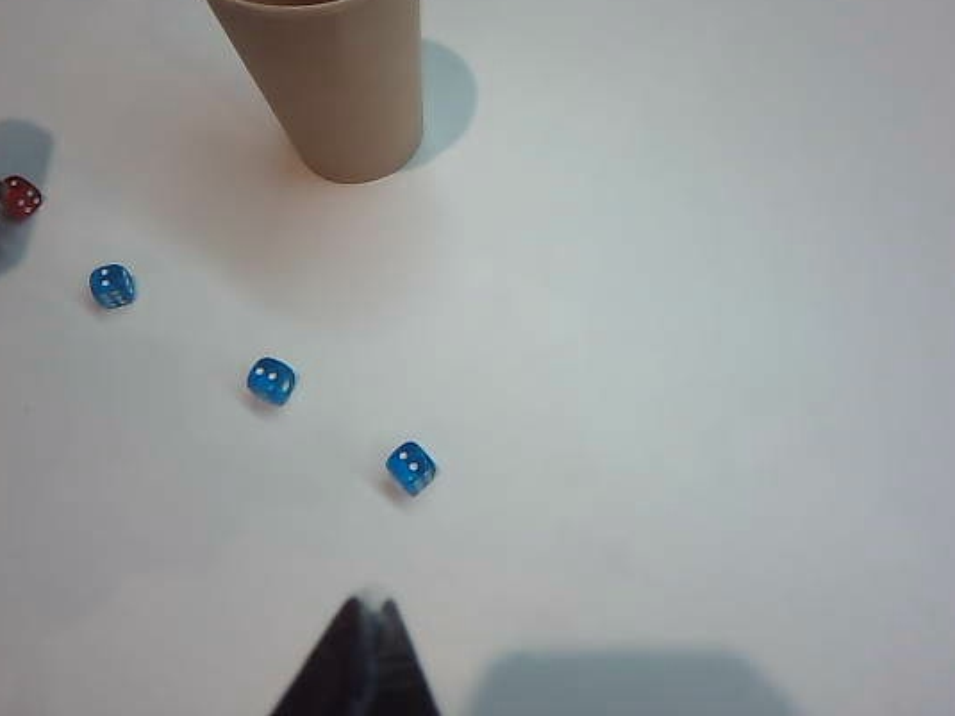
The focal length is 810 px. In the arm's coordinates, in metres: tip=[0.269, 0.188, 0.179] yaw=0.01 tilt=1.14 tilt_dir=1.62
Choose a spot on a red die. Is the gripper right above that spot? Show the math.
Red die: at (25, 195)
Spot straight below the gripper: below the image
Error right in the image: about -0.170 m
Error up in the image: about 0.178 m
Image right, in the arm's axes = (cos(yaw), sin(yaw)) = (cos(0.01), sin(0.01)) = (1.000, 0.010)
Image up, in the arm's axes = (-sin(yaw), cos(yaw)) = (-0.010, 1.000)
Move = error right * image right + error up * image up = -0.170 * (1.000, 0.010) + 0.178 * (-0.010, 1.000) = (-0.172, 0.176) m
Target = tip + move = (0.269, 0.188) + (-0.172, 0.176) = (0.097, 0.364) m
Length of the move = sqrt((-0.172)^2 + 0.176^2) = 0.246 m
Lined up (within 0.02 m)? 0.246 >= 0.02, so no
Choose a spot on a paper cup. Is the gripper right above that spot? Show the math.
Paper cup: at (318, 38)
Spot straight below the gripper: below the image
Error right in the image: about -0.038 m
Error up in the image: about 0.172 m
Image right, in the arm's axes = (cos(yaw), sin(yaw)) = (cos(0.01), sin(0.01)) = (1.000, 0.010)
Image up, in the arm's axes = (-sin(yaw), cos(yaw)) = (-0.010, 1.000)
Move = error right * image right + error up * image up = -0.038 * (1.000, 0.010) + 0.172 * (-0.010, 1.000) = (-0.040, 0.172) m
Target = tip + move = (0.269, 0.188) + (-0.040, 0.172) = (0.229, 0.360) m
Length of the move = sqrt((-0.040)^2 + 0.172^2) = 0.177 m
Lined up (within 0.02 m)? 0.177 >= 0.02, so no
